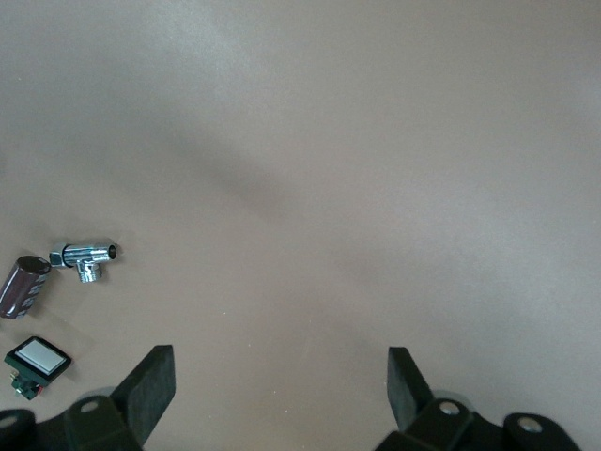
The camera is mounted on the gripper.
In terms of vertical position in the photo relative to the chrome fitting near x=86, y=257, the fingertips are further down.
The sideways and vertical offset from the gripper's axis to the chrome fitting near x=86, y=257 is 201 mm left and 18 mm up.
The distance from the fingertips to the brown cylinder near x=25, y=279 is 324 mm.
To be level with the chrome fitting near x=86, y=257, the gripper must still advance 189 mm.
